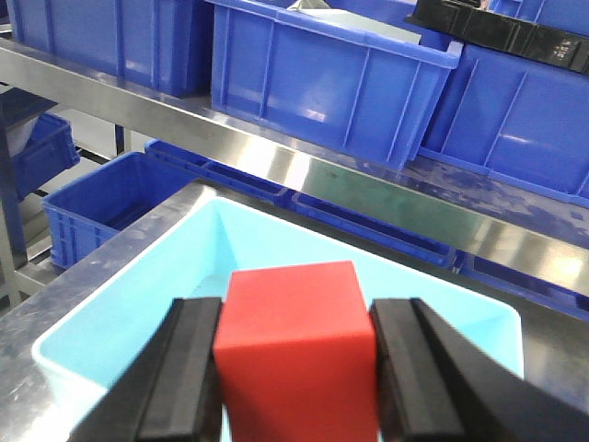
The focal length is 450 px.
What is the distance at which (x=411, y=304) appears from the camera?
105mm

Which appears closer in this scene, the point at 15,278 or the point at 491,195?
the point at 491,195

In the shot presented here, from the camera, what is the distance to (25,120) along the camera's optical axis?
1.220 meters

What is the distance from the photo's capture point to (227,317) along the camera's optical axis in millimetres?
104

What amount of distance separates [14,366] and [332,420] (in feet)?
1.289

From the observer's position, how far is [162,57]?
688 millimetres

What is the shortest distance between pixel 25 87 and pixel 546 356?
2.731ft

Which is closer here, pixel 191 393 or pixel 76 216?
pixel 191 393

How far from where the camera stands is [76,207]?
1.075m

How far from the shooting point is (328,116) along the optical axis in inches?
25.53

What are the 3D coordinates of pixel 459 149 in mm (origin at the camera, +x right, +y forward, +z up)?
(248, 692, 83)

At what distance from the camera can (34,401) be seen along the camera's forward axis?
0.372 meters

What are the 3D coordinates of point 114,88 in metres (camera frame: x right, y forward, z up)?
(-0.264, 0.673, 0.170)

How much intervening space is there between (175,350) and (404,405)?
4.5cm

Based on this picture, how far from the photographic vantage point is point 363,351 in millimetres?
96

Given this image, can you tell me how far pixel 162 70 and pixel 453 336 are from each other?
27.15 inches

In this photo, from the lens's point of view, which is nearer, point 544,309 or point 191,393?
point 191,393

